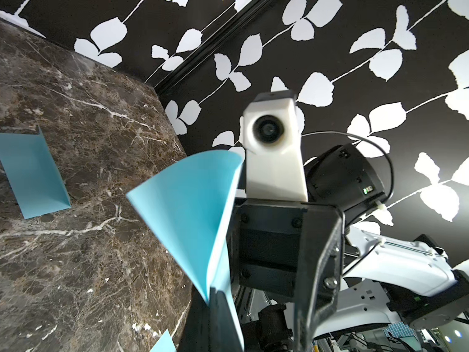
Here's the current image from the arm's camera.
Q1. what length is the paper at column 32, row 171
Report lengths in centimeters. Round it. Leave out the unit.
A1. 12

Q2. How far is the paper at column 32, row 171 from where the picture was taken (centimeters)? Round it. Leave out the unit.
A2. 30

